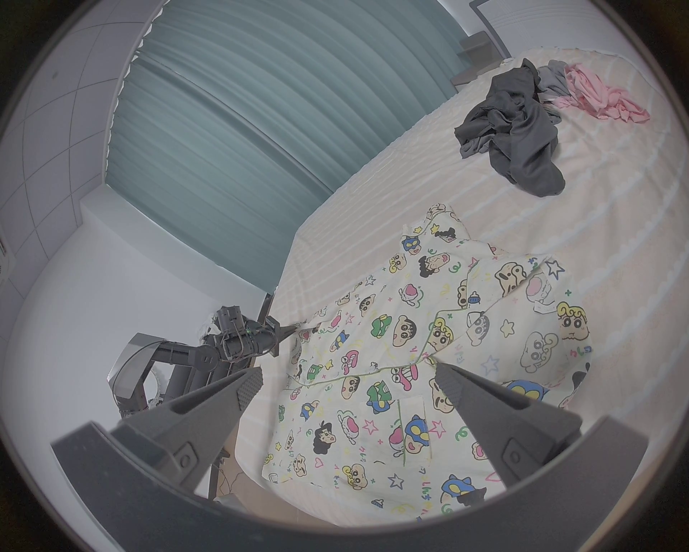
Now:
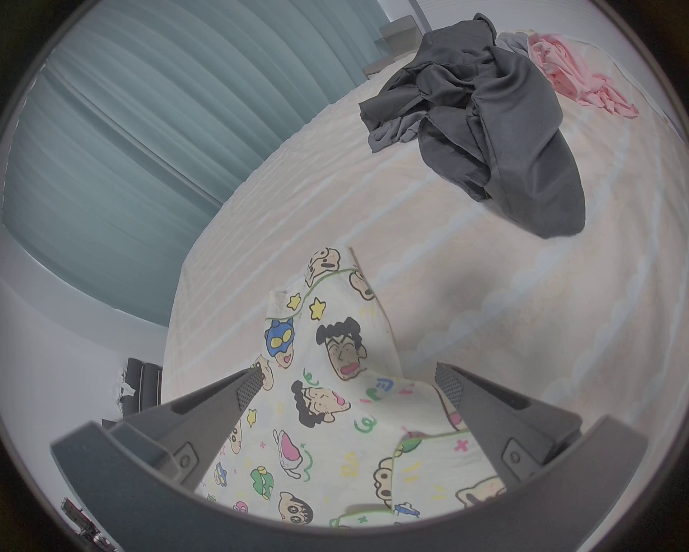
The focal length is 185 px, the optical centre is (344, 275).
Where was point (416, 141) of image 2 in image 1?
[487, 153]
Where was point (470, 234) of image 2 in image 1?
[506, 197]
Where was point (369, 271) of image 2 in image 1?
[458, 214]
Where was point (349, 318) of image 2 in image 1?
[449, 228]
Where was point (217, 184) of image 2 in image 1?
[327, 174]
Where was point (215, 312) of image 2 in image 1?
[348, 249]
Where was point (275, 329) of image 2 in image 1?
[408, 240]
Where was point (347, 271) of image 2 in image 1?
[449, 211]
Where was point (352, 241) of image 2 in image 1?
[450, 203]
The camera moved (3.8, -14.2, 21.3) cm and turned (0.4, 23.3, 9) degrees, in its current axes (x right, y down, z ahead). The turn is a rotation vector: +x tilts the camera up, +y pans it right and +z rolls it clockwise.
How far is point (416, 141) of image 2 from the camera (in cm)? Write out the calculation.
In image 1: (487, 153)
Lens distortion: too large to triangulate
Depth by eye ≈ 23.2 cm
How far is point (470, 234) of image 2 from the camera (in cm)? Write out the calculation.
In image 1: (506, 197)
Lens distortion: too large to triangulate
Depth by eye ≈ 14.1 cm
